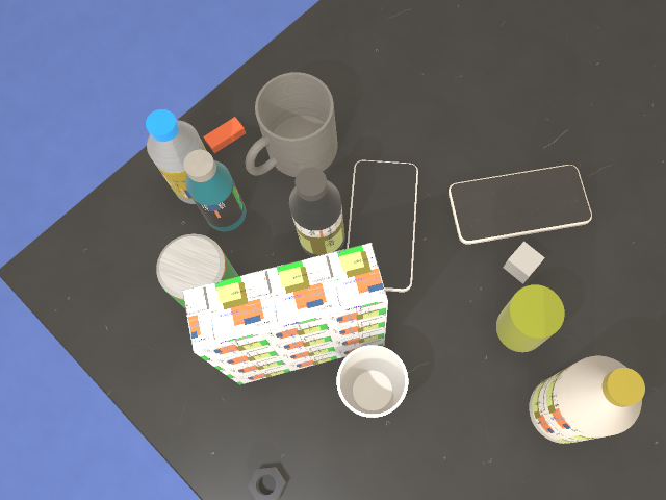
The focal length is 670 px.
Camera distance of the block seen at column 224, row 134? 0.816 m.
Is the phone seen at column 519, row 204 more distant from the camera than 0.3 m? Yes.
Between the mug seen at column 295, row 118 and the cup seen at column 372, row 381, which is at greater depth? The mug.
